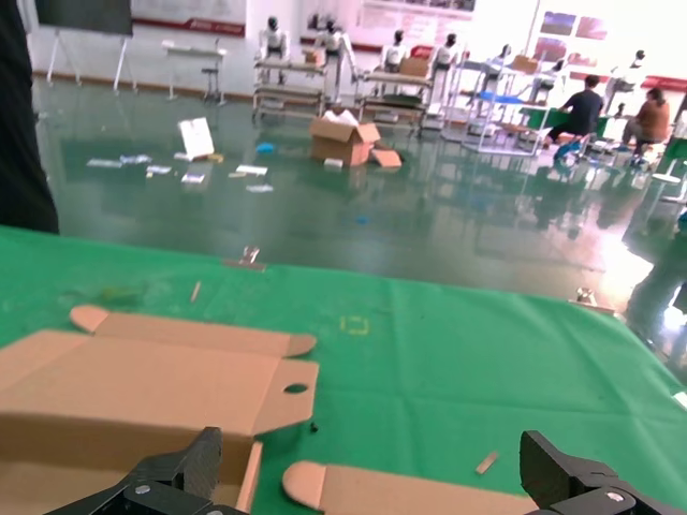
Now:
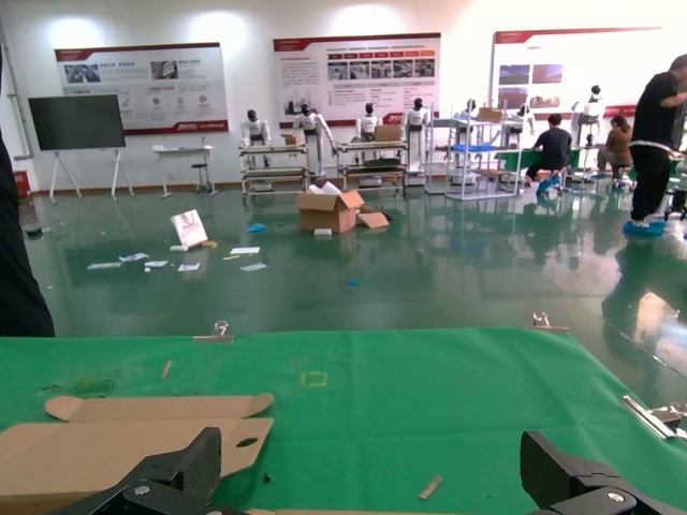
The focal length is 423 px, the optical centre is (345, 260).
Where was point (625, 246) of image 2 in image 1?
[628, 224]
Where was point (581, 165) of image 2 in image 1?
[605, 135]
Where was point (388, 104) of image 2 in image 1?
[418, 35]
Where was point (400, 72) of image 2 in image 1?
[438, 1]
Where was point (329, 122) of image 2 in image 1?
[353, 45]
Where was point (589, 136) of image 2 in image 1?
[621, 105]
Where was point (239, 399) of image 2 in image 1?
[277, 336]
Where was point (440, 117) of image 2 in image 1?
[471, 59]
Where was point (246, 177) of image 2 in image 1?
[258, 92]
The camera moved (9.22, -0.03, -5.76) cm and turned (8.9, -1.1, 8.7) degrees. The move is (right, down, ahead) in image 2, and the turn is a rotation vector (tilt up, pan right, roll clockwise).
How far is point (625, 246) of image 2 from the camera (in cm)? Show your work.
In image 1: (628, 224)
Lens distortion: small
Without the rotation = (628, 224) rotated by (-8.9, 1.1, -8.7) degrees = (633, 246)
Shift in x = 633 - 625 = 8 px, too small to triangulate
Depth by eye: about 390.2 cm
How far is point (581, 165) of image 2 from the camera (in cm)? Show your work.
In image 1: (605, 135)
Lens distortion: small
Without the rotation = (605, 135) rotated by (-8.9, 1.1, -8.7) degrees = (589, 166)
Shift in x = 589 - 581 = 8 px, too small to triangulate
Depth by eye: about 622.6 cm
